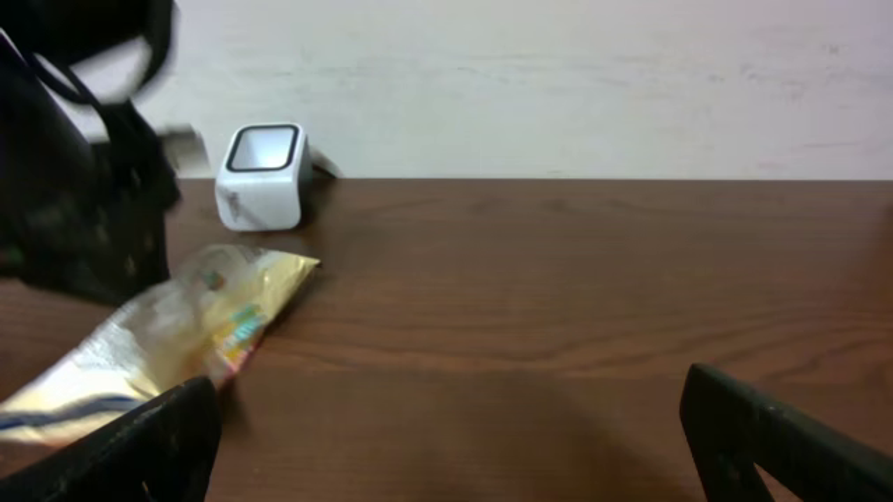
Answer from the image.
> what's the forward distance to the packet from the fingertips along the gripper's pointing direction
167 millimeters.
> Do we move right or left to line up with the packet?
Left.
